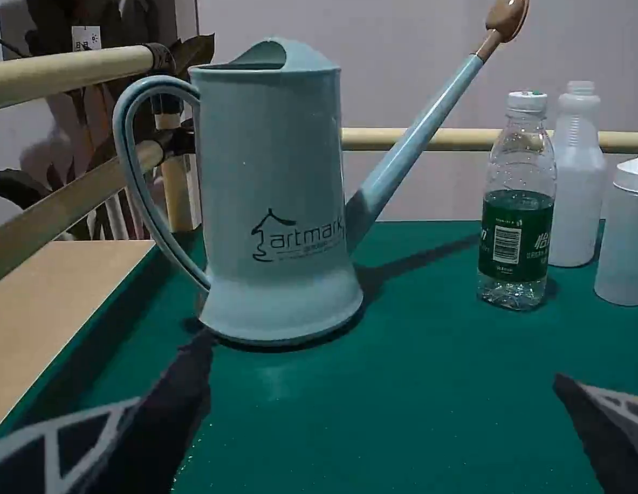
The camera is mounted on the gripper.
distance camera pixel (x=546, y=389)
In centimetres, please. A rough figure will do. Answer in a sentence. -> The camera is 34 cm from pixel (x=546, y=389).
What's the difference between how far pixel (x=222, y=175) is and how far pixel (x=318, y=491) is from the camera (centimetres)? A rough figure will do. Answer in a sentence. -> I'd say 10 cm.
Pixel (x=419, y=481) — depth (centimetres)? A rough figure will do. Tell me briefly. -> Somewhere near 28 cm.
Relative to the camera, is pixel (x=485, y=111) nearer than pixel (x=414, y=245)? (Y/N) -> N
